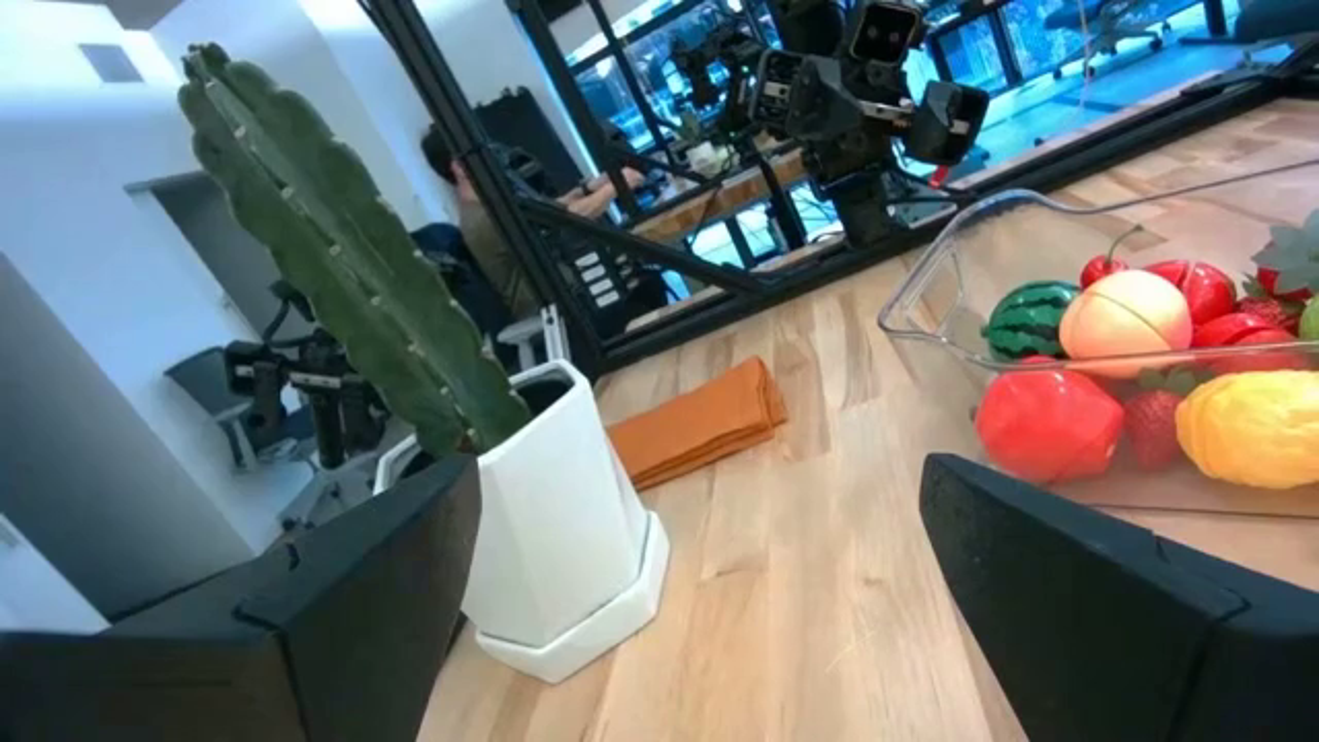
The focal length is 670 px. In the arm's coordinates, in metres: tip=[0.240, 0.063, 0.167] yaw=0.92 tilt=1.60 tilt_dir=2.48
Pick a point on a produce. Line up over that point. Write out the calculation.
Produce: pixel (1247, 419)
Spot straight below the gripper: below the picture
Error right in the picture ~ 0.170 m
Error up in the picture ~ 0.138 m
Picture right, in the arm's axes = (cos(yaw), sin(yaw)) = (cos(0.92), sin(0.92)) = (0.606, 0.796)
Picture up, in the arm's axes = (-sin(yaw), cos(yaw)) = (-0.796, 0.606)
Move = error right * picture right + error up * picture up = 0.170 * (0.606, 0.796) + 0.138 * (-0.796, 0.606) = (-0.007, 0.219) m
Goal = tip + move = (0.240, 0.063) + (-0.007, 0.219) = (0.233, 0.282) m
Length of the move = sqrt((-0.007)**2 + 0.219**2) = 0.219 m
Lined up before moving (within 0.02 m)? 0.219 >= 0.02, so no
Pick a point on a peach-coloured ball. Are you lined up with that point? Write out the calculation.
Peach-coloured ball: pixel (1128, 318)
Spot straight below the gripper: below the picture
Error right in the picture ~ 0.170 m
Error up in the picture ~ 0.197 m
Picture right, in the arm's axes = (cos(yaw), sin(yaw)) = (cos(0.92), sin(0.92)) = (0.606, 0.796)
Picture up, in the arm's axes = (-sin(yaw), cos(yaw)) = (-0.796, 0.606)
Move = error right * picture right + error up * picture up = 0.170 * (0.606, 0.796) + 0.197 * (-0.796, 0.606) = (-0.054, 0.255) m
Goal = tip + move = (0.240, 0.063) + (-0.054, 0.255) = (0.186, 0.318) m
Length of the move = sqrt((-0.054)**2 + 0.255**2) = 0.261 m
Lined up (within 0.02 m)? 0.261 >= 0.02, so no
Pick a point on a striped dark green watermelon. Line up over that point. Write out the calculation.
Striped dark green watermelon: pixel (1019, 332)
Spot straight below the gripper: below the picture
Error right in the picture ~ 0.148 m
Error up in the picture ~ 0.263 m
Picture right, in the arm's axes = (cos(yaw), sin(yaw)) = (cos(0.92), sin(0.92)) = (0.606, 0.796)
Picture up, in the arm's axes = (-sin(yaw), cos(yaw)) = (-0.796, 0.606)
Move = error right * picture right + error up * picture up = 0.148 * (0.606, 0.796) + 0.263 * (-0.796, 0.606) = (-0.120, 0.277) m
Goal = tip + move = (0.240, 0.063) + (-0.120, 0.277) = (0.120, 0.340) m
Length of the move = sqrt((-0.120)**2 + 0.277**2) = 0.302 m
Lined up before moving (within 0.02 m)? 0.302 >= 0.02, so no
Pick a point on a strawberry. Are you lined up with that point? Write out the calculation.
Strawberry: pixel (1151, 409)
Spot straight below the gripper: below the picture
Error right in the picture ~ 0.151 m
Error up in the picture ~ 0.163 m
Picture right, in the arm's axes = (cos(yaw), sin(yaw)) = (cos(0.92), sin(0.92)) = (0.606, 0.796)
Picture up, in the arm's axes = (-sin(yaw), cos(yaw)) = (-0.796, 0.606)
Move = error right * picture right + error up * picture up = 0.151 * (0.606, 0.796) + 0.163 * (-0.796, 0.606) = (-0.038, 0.219) m
Goal = tip + move = (0.240, 0.063) + (-0.038, 0.219) = (0.202, 0.282) m
Length of the move = sqrt((-0.038)**2 + 0.219**2) = 0.222 m
Lined up (within 0.02 m)? 0.222 >= 0.02, so no
